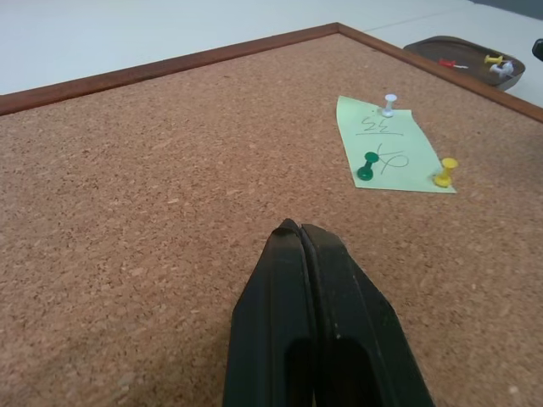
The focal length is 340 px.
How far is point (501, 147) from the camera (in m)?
0.196
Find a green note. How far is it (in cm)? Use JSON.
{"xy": [393, 154], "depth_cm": 18.1}
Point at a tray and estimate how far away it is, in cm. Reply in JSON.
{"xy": [440, 47], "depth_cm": 30.4}
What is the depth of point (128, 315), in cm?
10.7
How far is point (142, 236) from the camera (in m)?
0.129
